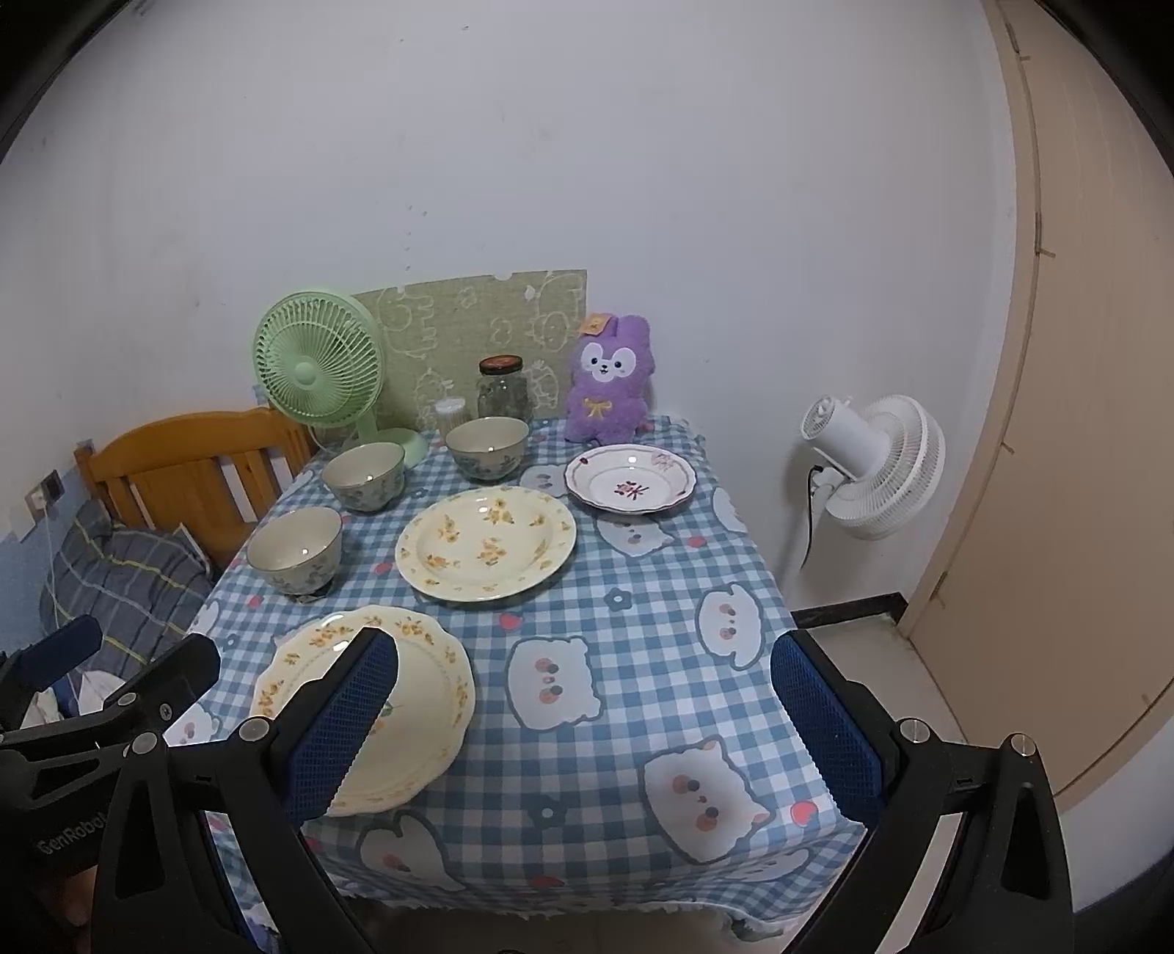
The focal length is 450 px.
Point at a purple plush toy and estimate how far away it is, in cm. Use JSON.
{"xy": [613, 362], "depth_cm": 68.6}
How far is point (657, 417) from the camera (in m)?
0.824
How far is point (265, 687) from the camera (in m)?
0.310
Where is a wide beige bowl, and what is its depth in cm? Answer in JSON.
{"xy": [275, 548], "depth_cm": 44.8}
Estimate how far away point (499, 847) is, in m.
0.244
